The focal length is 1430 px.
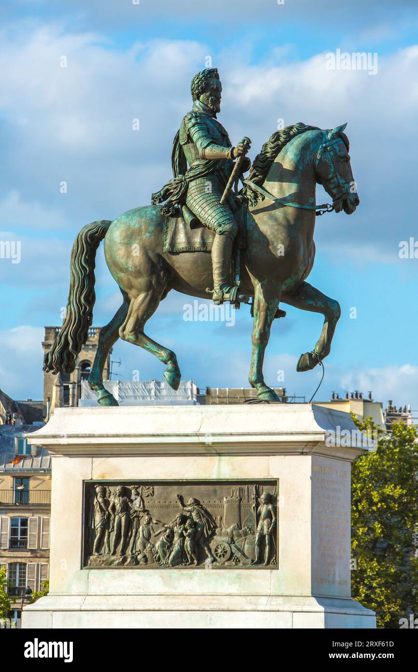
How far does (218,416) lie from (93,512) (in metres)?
1.92

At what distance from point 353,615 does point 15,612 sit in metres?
51.9

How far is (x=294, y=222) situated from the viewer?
17328 millimetres

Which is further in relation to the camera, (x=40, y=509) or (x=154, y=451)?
(x=40, y=509)

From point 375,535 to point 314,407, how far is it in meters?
32.2

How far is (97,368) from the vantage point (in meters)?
18.2

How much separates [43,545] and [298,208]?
187ft

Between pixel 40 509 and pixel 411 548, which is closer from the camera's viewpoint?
pixel 411 548

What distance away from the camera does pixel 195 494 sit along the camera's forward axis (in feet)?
55.0

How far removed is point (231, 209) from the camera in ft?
57.5

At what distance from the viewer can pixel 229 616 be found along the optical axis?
1609 centimetres

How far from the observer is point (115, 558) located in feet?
55.3

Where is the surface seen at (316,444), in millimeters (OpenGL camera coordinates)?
(1232, -1243, -16406)

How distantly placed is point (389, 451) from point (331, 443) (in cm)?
3451

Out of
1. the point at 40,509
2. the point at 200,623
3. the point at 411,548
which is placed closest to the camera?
the point at 200,623

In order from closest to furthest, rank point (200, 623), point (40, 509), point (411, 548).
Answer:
point (200, 623) → point (411, 548) → point (40, 509)

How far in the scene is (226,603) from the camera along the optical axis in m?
16.2

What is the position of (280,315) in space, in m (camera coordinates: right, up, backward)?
(0.90, 0.25, -17.88)

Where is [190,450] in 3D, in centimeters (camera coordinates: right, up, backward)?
(-21, -135, -1680)

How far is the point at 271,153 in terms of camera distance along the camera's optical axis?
17578 millimetres

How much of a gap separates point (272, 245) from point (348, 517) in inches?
136

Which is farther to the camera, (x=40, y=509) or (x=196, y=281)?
(x=40, y=509)

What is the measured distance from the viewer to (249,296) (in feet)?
57.9
